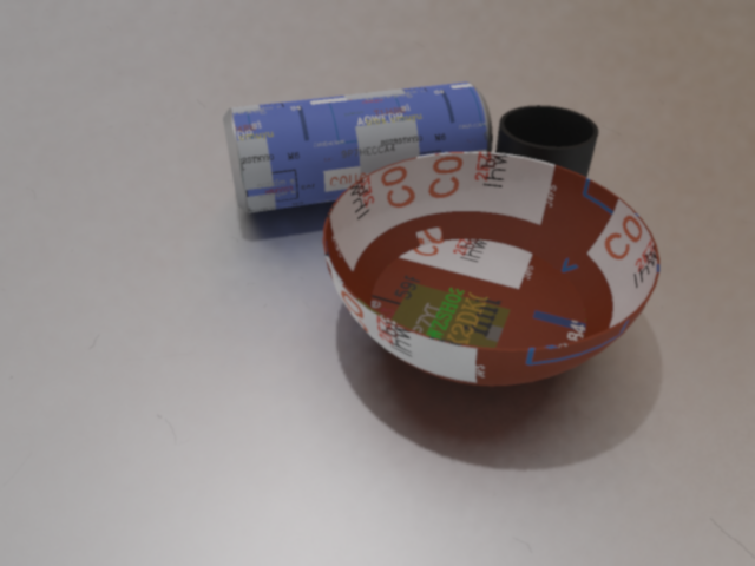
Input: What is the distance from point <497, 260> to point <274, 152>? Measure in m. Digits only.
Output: 0.117
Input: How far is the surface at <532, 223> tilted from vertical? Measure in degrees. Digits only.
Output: 33
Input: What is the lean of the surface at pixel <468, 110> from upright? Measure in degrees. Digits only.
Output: 53
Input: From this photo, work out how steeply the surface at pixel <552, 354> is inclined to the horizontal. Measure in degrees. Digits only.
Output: 84
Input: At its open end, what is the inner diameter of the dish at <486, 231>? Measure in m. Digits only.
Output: 0.126
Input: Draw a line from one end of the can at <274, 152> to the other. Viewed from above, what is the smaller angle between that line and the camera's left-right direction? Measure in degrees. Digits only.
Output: 15
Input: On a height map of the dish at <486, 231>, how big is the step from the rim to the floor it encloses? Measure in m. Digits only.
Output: 0.037
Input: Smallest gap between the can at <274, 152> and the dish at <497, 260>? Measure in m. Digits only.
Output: 0.020
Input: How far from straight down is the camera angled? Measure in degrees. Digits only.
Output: 50
